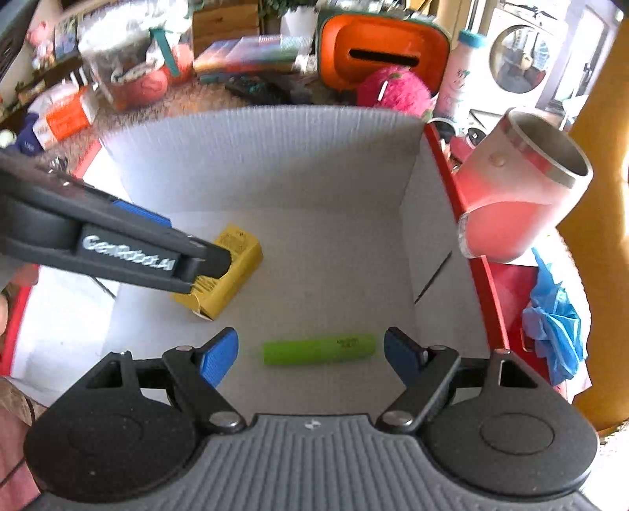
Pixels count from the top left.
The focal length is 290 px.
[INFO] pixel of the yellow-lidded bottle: not visible
[INFO] green cylinder position in the image: (319, 349)
[INFO] pink steel-rimmed tumbler (x, y): (519, 197)
